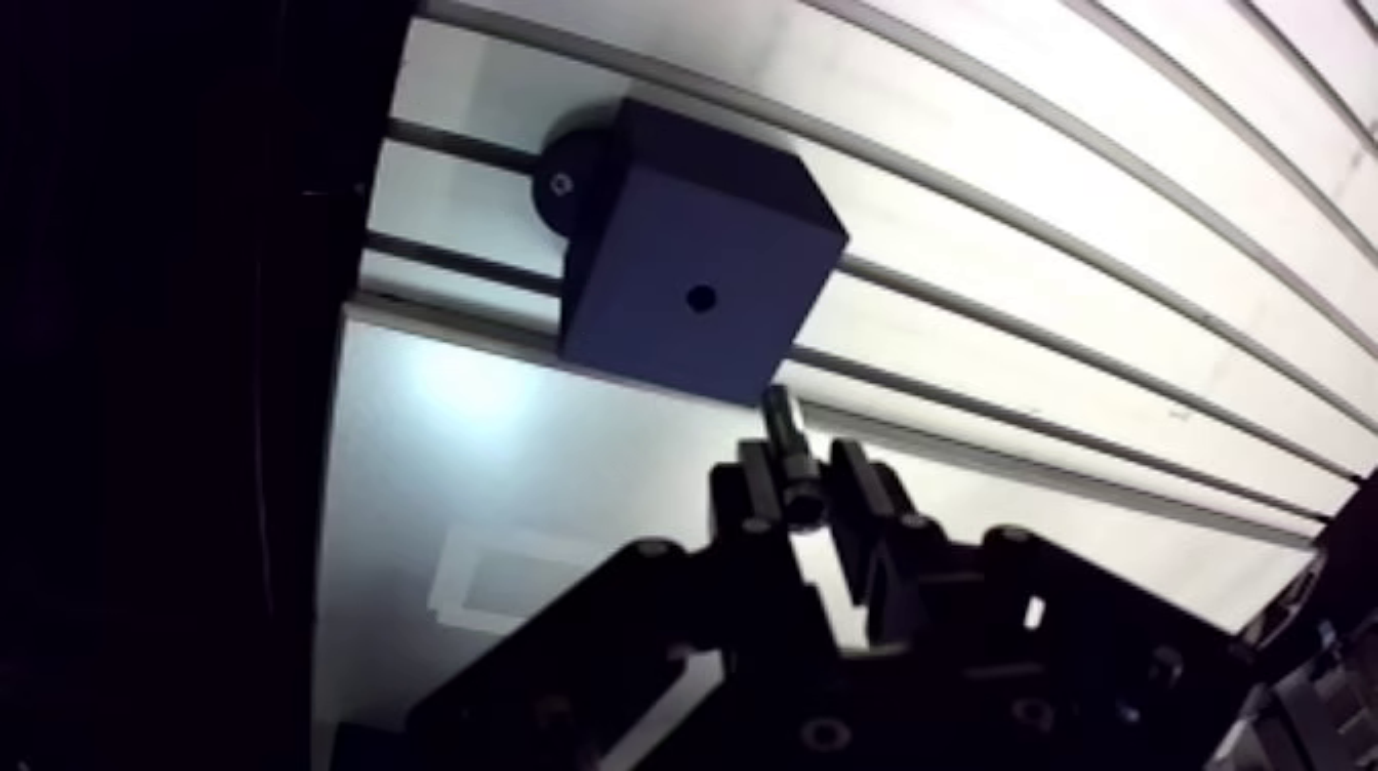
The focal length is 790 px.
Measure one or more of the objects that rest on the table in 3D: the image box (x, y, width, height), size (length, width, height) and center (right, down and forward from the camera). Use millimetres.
dark block with hole: [560, 100, 287, 304]; [79, 77, 68]; [-2, -51, 277] mm

